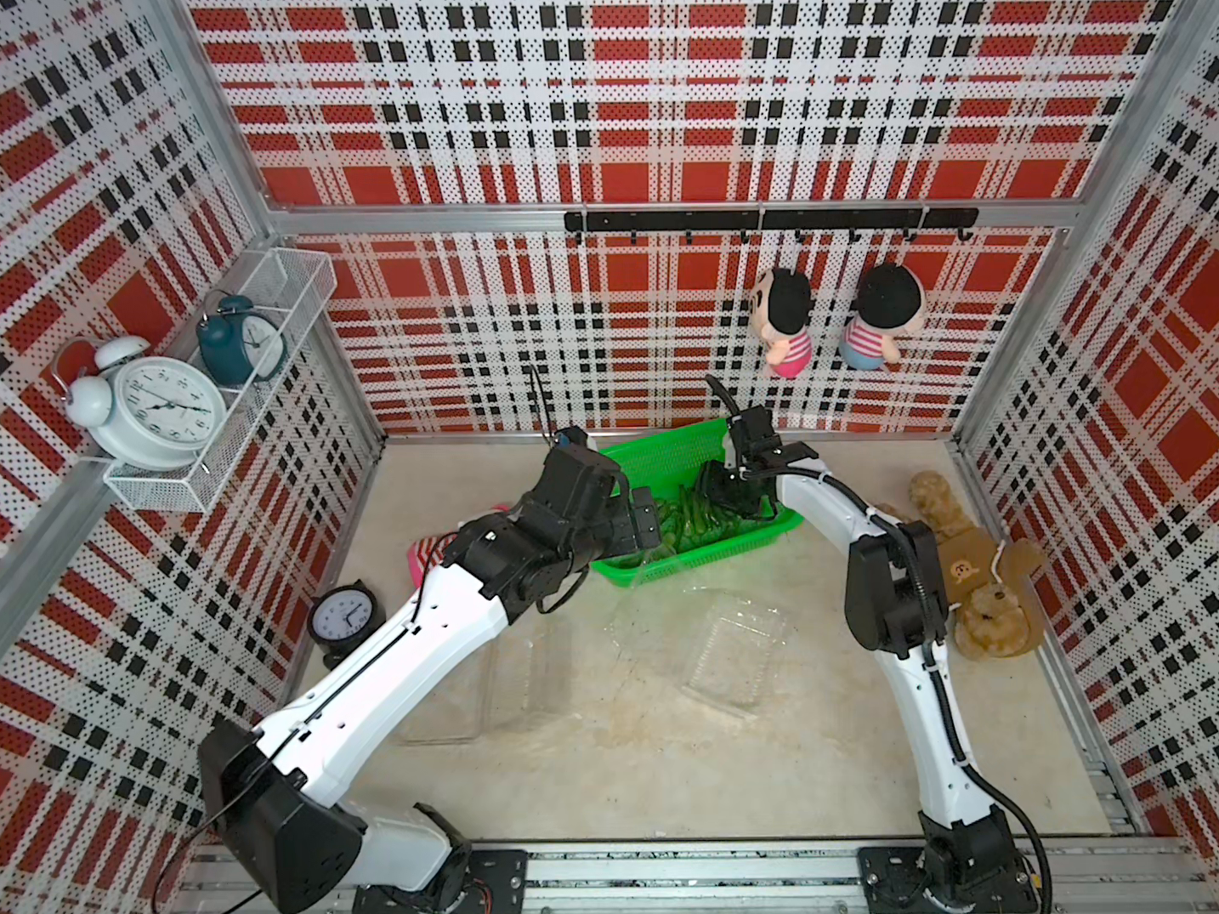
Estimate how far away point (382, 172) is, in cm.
87.5
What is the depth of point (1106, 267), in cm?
90.4
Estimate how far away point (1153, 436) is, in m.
0.820
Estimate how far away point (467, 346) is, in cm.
112.7
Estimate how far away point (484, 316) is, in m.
1.074
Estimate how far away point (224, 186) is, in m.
0.852
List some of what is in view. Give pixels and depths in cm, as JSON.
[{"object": "teal alarm clock", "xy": [240, 345], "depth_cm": 72.3}, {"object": "hanging doll pink shirt", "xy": [781, 298], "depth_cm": 96.6}, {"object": "white alarm clock", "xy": [140, 411], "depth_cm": 62.3}, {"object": "black hook rail", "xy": [684, 222], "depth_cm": 89.8}, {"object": "hanging doll striped shirt", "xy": [890, 301], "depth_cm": 94.0}]
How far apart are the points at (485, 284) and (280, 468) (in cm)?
43.8
